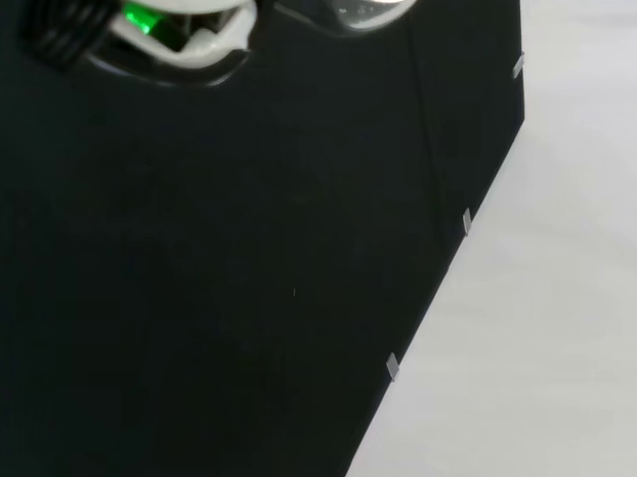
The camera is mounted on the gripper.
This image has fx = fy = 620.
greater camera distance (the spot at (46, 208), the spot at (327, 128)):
the spot at (327, 128)
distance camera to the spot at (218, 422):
20.7 in
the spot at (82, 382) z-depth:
15.5 in
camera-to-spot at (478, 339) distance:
32.7 in
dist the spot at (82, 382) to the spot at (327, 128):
11.8 in
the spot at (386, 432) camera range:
30.9 in
